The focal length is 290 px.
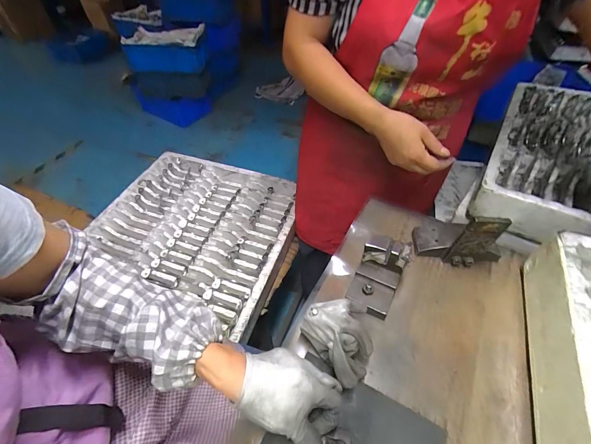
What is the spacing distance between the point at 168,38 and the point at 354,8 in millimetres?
1710

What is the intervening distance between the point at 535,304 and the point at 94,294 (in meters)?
0.557

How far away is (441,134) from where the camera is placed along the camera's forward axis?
54.2 cm

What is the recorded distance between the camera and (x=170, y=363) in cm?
28.6

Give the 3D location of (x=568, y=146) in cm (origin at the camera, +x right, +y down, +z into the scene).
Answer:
(64.3, -17.9, 68.3)

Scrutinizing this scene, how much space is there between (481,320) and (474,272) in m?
0.087

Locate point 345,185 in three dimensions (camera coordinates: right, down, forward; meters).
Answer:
(0.116, -0.084, 0.670)

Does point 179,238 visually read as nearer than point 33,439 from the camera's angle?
No

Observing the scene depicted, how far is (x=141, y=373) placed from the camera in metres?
0.434

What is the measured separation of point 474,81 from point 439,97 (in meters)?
0.053

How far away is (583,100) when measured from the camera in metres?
0.792

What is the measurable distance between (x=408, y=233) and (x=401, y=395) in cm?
26.5

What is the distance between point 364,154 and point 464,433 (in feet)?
1.486

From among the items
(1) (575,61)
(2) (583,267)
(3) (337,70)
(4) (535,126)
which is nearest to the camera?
(2) (583,267)

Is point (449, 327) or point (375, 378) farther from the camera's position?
point (449, 327)

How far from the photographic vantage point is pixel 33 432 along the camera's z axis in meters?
0.291

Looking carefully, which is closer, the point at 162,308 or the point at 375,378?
the point at 162,308

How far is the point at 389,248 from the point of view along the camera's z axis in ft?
1.355

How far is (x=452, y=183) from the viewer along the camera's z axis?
2.802 feet

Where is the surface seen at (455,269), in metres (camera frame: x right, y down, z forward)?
(0.265, 0.078, 0.478)

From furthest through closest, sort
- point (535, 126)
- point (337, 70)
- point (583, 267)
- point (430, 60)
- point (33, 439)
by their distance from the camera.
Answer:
1. point (535, 126)
2. point (337, 70)
3. point (430, 60)
4. point (583, 267)
5. point (33, 439)

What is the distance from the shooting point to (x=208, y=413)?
1.467ft

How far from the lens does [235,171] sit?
0.990 metres
